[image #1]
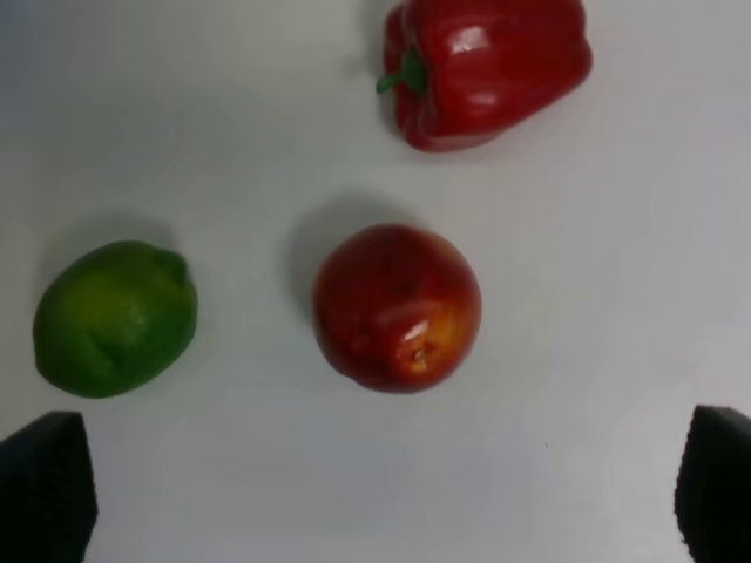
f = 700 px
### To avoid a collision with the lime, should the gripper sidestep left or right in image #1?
Right.

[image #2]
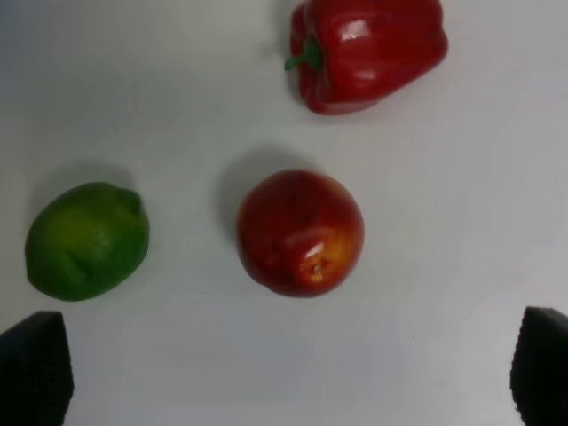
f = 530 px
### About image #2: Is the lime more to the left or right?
Left.

